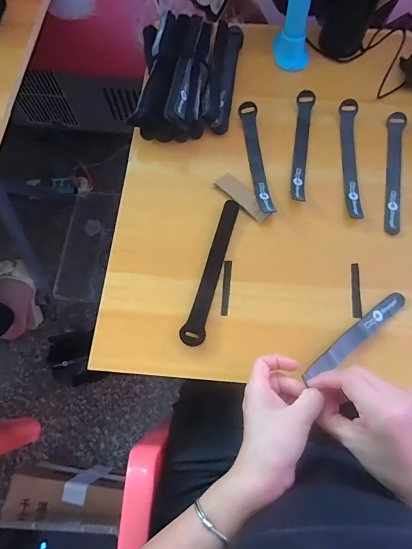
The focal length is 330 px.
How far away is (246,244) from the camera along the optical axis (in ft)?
1.445

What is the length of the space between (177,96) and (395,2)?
508 mm

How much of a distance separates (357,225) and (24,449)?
91.4 cm

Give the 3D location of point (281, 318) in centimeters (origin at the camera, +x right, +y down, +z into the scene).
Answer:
(9.1, 5.3, 39.5)

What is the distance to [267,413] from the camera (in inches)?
11.55

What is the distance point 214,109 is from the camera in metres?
0.512

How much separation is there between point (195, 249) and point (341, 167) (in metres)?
0.253

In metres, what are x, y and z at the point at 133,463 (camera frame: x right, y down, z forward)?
(-0.082, 0.217, 0.383)

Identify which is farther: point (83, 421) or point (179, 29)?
point (83, 421)

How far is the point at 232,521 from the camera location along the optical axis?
0.843 feet

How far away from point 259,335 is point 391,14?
2.361 feet

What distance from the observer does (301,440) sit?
0.282m

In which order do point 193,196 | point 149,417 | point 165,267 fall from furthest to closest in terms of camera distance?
point 149,417 > point 193,196 > point 165,267

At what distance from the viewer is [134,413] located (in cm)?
85.0

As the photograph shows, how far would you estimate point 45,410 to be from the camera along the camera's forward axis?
86.1 centimetres

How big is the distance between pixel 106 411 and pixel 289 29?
0.906m

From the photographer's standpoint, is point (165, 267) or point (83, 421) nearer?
point (165, 267)

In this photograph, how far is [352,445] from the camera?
286 millimetres

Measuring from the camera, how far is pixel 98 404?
858 millimetres

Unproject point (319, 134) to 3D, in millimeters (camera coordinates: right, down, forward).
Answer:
(176, -218, 517)

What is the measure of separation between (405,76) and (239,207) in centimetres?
40.5

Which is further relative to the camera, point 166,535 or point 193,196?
point 193,196

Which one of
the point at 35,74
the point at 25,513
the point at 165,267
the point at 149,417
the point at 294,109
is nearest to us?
the point at 165,267
